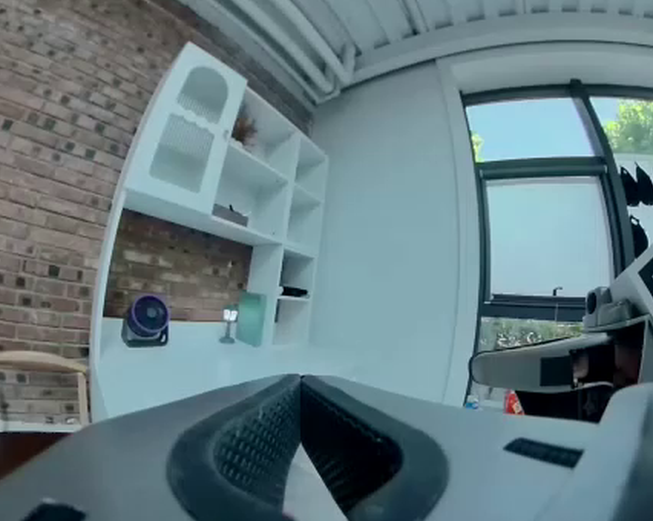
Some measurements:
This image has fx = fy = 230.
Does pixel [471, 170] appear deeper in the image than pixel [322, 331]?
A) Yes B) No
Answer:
B
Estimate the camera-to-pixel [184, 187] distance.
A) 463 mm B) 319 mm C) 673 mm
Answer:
C
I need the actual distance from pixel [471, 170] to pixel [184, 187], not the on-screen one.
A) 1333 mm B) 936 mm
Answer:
A
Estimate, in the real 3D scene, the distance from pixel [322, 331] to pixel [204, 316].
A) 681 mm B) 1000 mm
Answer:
A
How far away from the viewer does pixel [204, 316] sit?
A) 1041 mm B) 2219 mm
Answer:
A
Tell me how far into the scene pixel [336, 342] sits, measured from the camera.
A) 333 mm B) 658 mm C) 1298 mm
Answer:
C
